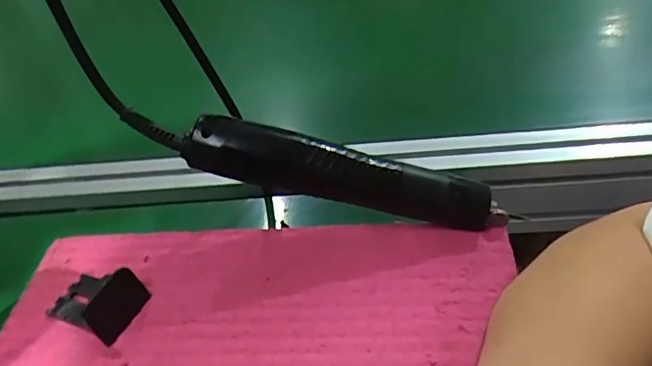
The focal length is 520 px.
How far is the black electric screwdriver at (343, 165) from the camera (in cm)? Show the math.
Edges: (189, 134), (503, 218)
Real span across the line of sight ≈ 20.8 cm
Span in pixels = √((503 - 189)² + (218 - 134)²) = 325 px
Distance = focal length × real span / span in pixels = 520 × 20.8 / 325 = 33.3 cm
